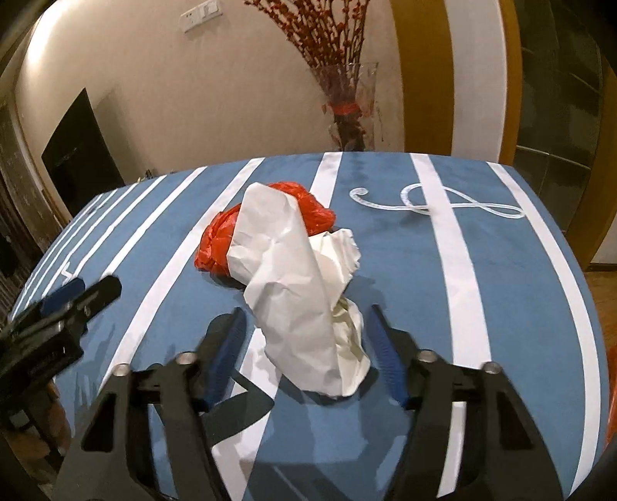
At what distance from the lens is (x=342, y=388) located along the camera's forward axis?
0.103 meters

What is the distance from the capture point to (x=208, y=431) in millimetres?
106

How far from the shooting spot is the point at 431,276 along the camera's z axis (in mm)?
161

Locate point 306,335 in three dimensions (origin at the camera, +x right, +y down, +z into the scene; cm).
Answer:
(-0.1, 3.7, 9.9)

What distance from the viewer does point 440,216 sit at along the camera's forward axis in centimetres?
20.5

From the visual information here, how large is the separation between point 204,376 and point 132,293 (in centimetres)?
21.0

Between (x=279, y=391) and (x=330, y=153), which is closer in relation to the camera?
(x=279, y=391)

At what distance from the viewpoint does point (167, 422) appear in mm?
42

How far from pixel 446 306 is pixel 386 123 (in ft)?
2.205

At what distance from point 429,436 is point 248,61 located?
2.853 feet

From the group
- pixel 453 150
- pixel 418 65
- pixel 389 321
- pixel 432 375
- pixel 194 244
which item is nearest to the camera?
pixel 432 375

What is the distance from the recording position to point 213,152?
2.774ft

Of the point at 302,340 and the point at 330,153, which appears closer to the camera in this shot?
the point at 302,340

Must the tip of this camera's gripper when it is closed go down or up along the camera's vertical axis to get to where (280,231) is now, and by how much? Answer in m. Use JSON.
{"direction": "up", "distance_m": 0.045}

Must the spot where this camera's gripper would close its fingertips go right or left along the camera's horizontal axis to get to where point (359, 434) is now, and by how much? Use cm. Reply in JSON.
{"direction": "right", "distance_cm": 2.7}

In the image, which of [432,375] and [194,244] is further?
[194,244]

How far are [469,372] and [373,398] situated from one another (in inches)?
2.54

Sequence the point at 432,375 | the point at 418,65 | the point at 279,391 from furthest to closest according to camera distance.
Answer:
the point at 418,65, the point at 279,391, the point at 432,375

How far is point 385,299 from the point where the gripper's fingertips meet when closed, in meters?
0.059

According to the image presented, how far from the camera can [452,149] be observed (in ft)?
2.038

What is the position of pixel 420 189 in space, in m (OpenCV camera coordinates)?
(0.127, -0.071, 0.243)

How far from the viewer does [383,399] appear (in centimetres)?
11.0

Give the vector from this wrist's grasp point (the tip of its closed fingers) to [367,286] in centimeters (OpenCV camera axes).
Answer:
(4.2, -1.1, 3.9)

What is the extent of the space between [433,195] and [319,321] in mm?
209

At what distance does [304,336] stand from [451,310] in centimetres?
10.7

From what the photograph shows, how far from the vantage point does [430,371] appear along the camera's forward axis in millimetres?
65

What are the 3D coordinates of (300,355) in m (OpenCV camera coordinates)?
(-0.004, 0.047, 0.100)
